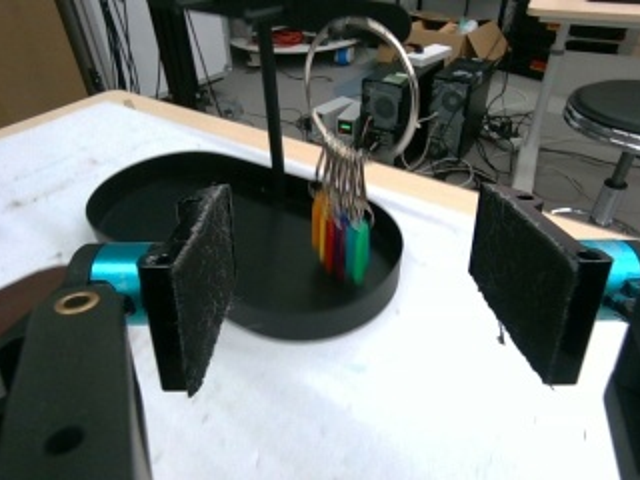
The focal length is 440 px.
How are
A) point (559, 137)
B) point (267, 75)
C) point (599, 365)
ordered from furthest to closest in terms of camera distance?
point (559, 137)
point (267, 75)
point (599, 365)

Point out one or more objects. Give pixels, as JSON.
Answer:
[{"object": "large metal ring", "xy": [361, 85]}]

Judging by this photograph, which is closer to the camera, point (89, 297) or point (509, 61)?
point (89, 297)

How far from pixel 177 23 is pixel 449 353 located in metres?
1.370

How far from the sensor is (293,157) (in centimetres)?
52.6

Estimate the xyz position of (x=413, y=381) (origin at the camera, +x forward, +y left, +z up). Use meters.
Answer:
(0.272, -0.058, -0.088)

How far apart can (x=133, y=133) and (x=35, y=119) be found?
0.214 meters

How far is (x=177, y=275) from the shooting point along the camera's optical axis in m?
0.074

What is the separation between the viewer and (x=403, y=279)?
0.343 metres

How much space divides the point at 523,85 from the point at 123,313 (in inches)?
110.08

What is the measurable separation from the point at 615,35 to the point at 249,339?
7.837ft

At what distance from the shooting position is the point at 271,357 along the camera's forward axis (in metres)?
0.289

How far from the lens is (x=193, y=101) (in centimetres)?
146.9

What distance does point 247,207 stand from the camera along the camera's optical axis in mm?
426

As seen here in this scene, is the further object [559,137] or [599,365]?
[559,137]

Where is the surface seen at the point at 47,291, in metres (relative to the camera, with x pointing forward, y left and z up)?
(0.308, 0.194, -0.036)

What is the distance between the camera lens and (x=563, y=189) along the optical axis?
1.606 meters

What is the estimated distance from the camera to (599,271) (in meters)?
0.072
